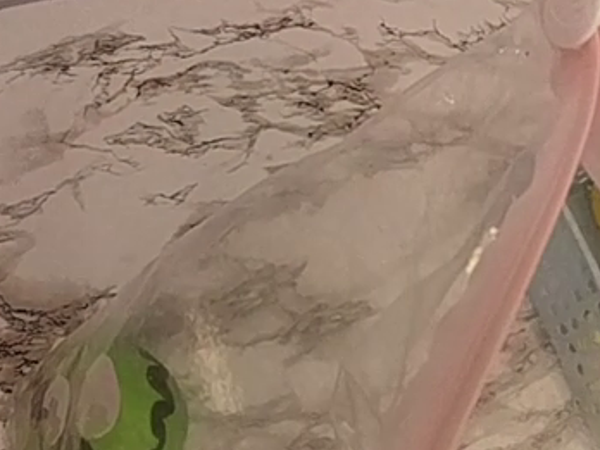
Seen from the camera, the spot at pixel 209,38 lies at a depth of 45.0 cm.
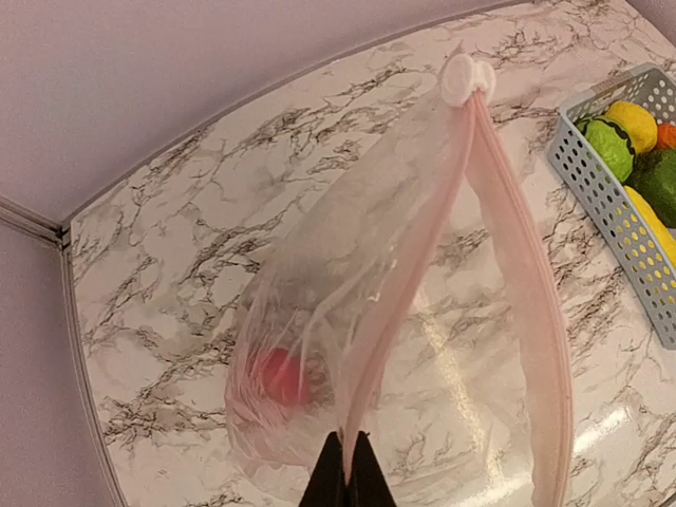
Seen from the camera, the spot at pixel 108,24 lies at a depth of 28.8 cm.
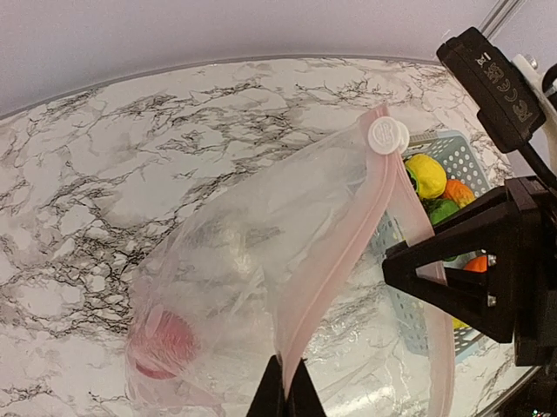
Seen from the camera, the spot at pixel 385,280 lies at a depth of 15.6 cm.
